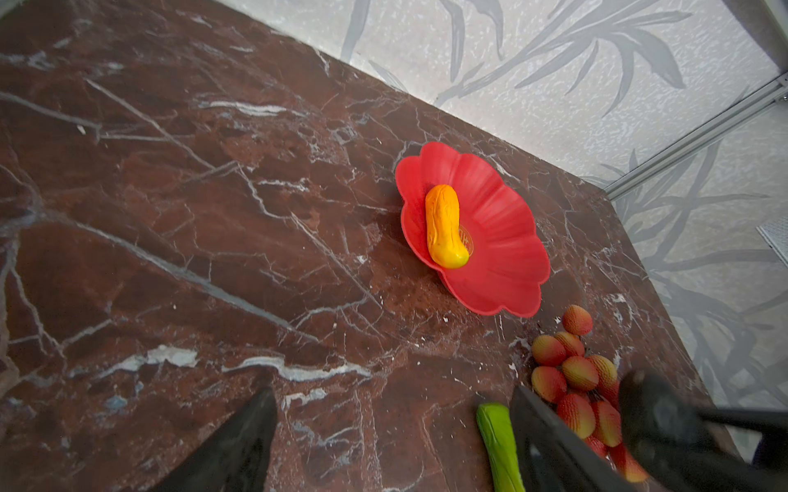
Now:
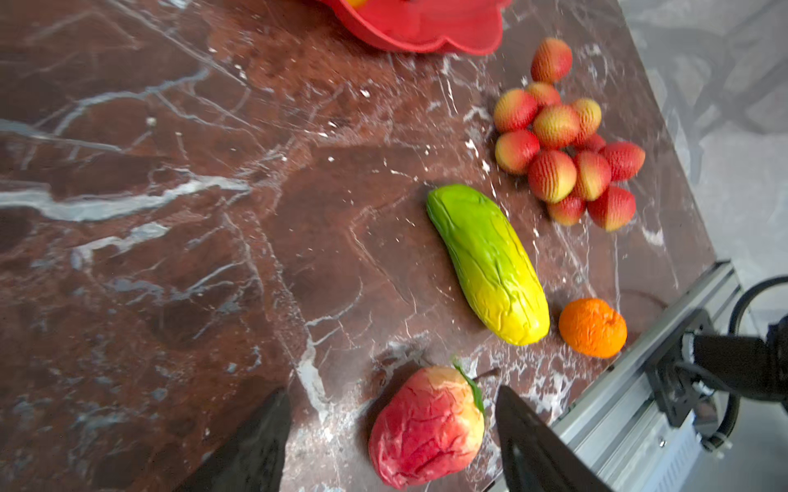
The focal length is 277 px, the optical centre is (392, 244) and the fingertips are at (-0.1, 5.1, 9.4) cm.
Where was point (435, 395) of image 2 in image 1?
out of view
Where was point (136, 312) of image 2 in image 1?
[299, 447]
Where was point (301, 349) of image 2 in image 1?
out of view
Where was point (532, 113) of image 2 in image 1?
[562, 357]
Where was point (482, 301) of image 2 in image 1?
out of view
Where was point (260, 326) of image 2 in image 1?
[356, 482]
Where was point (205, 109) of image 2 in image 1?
[360, 321]
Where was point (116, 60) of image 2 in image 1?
[329, 290]
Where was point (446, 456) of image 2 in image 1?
out of view
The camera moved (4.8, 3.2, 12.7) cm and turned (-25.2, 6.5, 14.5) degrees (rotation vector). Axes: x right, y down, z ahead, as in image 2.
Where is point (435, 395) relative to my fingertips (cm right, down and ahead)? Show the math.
Same point in image 1: out of view, so can't triangulate
Estimated depth ≈ 15.0 cm
Right of the camera ≈ 2.3 cm
Down from the camera ≈ 7.6 cm
Offset = (right, down, depth) - fingertips = (2.3, 7.6, 15.0) - (-0.1, 5.1, 9.4) = (2.4, 2.5, 5.6) cm
Between the fingers? no
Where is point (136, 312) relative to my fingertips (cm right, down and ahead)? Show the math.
Same point in image 1: (299, 447)
Lens distortion: small
With the camera's turn undone = (299, 447) rotated by (25.2, -6.5, -14.5) degrees = (317, 319)
Disparity in x = 317 - 136 = 181 px
Pixels from centre = 317 - 392 = -75 px
Depth = (focal length × move right - pixels from centre × move ahead) / disparity = (277 × 4.8 - (-75) × 12.7) / 181 = (1329.6 - (-952.5)) / 181 = 2282.1 / 181 = 12.6 cm
Right of the camera ≈ -11.7 cm
Down from the camera ≈ 2.9 cm
Offset = (right, down, depth) - fingertips = (-11.7, 2.9, 12.6) - (-0.1, 5.1, 9.4) = (-11.6, -2.2, 3.2) cm
Between the fingers? no
